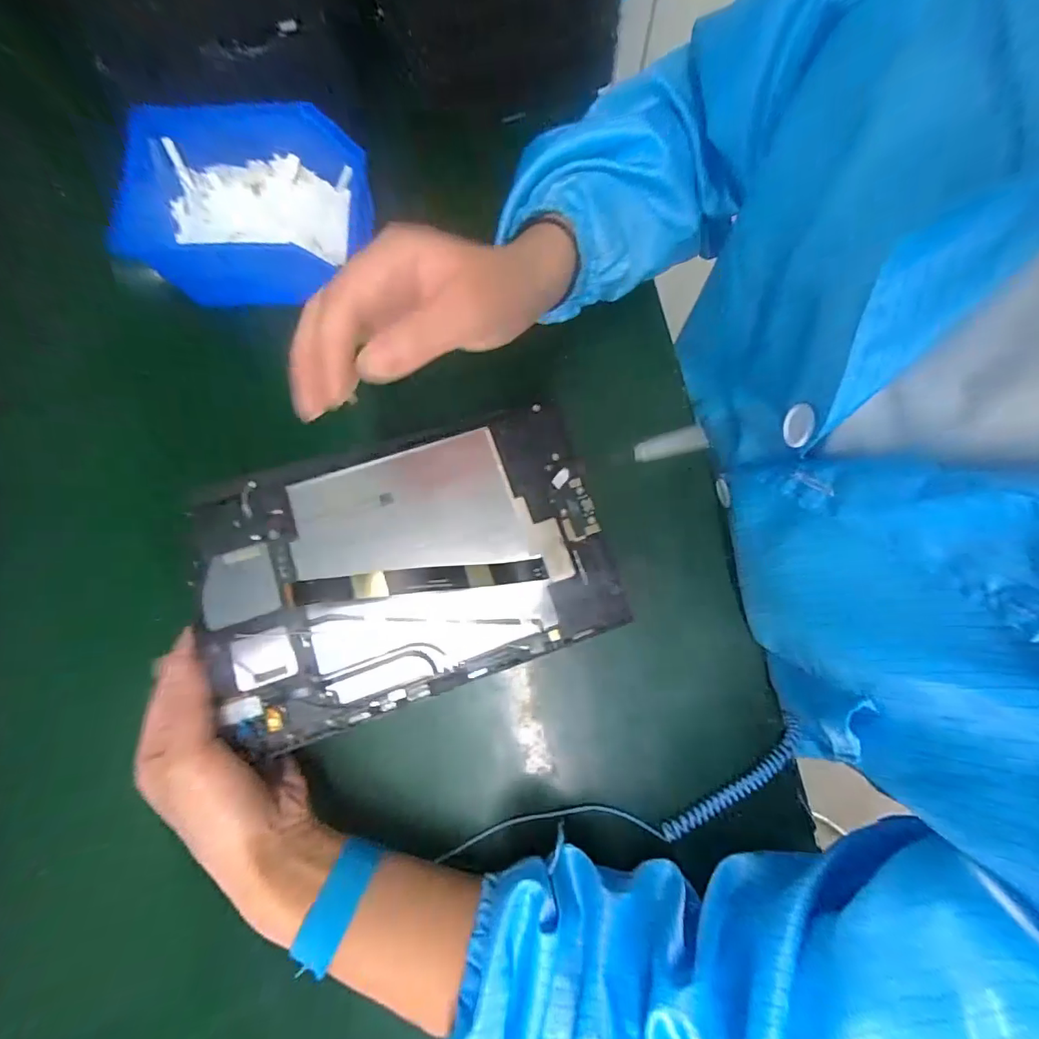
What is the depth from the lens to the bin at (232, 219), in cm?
33.9
